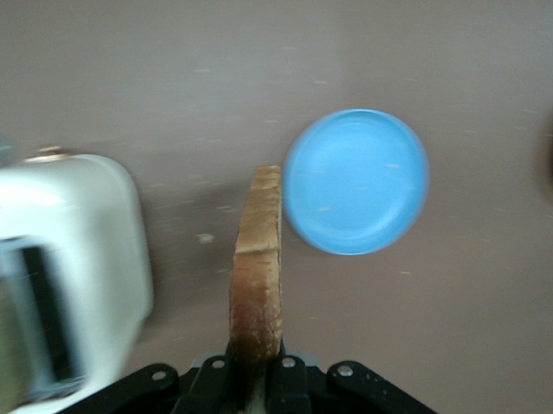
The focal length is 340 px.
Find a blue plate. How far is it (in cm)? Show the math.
Position in the image: (356, 172)
Edges: (355, 109), (355, 254)
Span in the image = 254 − 109 = 145 px
Physical span ≈ 19.8 cm
Distance = focal length × physical span / span in the image = 340 × 19.8 / 145 = 46.4 cm
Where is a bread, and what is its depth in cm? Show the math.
Position in the image: (256, 306)
Edges: (233, 266), (279, 266)
Span in the image = 279 − 233 = 46 px
Physical span ≈ 1.6 cm
Distance = focal length × physical span / span in the image = 340 × 1.6 / 46 = 11.8 cm
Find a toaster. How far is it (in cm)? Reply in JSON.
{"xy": [75, 275], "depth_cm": 27.4}
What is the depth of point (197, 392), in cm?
9.5
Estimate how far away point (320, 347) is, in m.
0.523
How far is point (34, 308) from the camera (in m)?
0.281
